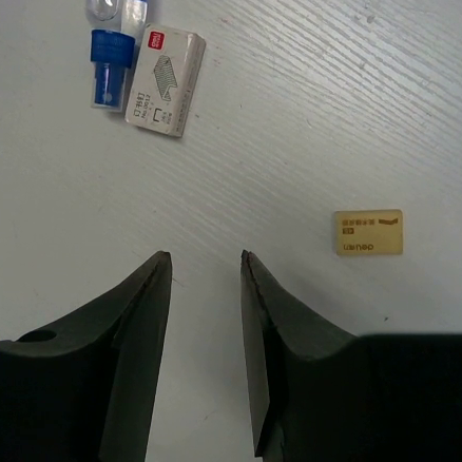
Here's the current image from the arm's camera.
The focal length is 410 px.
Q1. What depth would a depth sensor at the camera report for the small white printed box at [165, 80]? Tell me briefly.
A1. Around 21.9 centimetres.

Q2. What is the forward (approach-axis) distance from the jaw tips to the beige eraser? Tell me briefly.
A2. Looks like 4.6 centimetres.

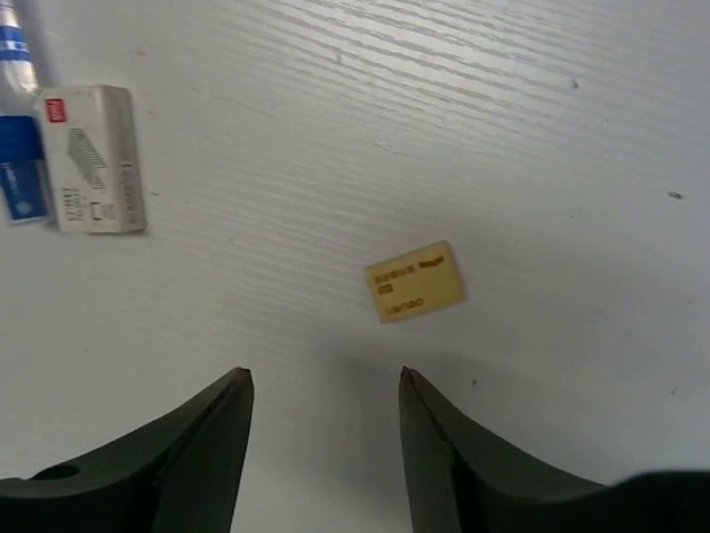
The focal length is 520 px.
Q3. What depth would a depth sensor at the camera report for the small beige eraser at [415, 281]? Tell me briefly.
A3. Around 19.3 centimetres.

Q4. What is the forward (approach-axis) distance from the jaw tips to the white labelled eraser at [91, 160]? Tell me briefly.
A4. Looks like 8.9 centimetres.

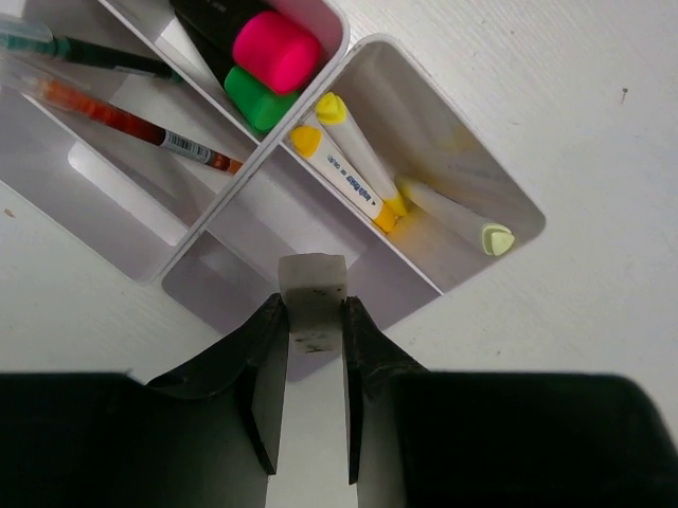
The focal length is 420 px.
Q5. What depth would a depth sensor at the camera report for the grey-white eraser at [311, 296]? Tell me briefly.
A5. Around 13.7 centimetres.

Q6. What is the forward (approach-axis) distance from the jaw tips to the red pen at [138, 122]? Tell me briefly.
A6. Looks like 9.1 centimetres.

